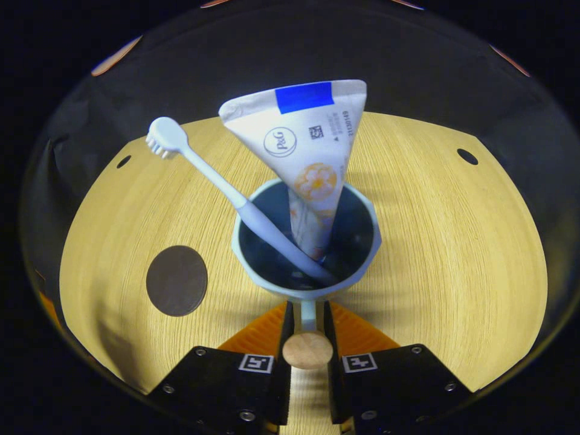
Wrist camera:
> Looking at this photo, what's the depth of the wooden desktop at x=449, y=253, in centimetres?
17.3 centimetres
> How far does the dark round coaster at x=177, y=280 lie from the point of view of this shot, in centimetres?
17.9 centimetres
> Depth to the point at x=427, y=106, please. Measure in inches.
11.4 inches
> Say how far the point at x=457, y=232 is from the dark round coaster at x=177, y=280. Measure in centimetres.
33.8 centimetres
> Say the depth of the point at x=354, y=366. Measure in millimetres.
54 millimetres
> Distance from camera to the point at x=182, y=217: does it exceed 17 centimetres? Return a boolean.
true
